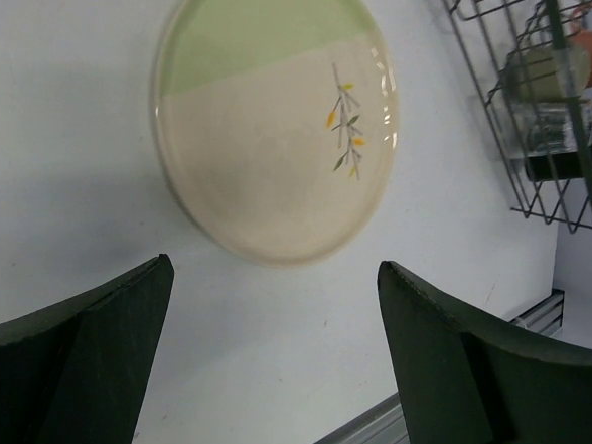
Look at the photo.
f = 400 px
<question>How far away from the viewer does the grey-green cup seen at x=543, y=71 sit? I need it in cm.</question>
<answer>44.4</answer>
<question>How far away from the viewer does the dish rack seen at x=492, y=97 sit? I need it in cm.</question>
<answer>44.2</answer>
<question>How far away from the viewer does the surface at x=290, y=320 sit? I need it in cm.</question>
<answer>30.9</answer>
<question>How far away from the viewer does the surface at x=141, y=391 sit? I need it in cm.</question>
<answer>12.2</answer>
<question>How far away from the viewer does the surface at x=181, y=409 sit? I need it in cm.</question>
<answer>25.9</answer>
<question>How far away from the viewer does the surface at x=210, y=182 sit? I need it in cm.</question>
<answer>24.9</answer>
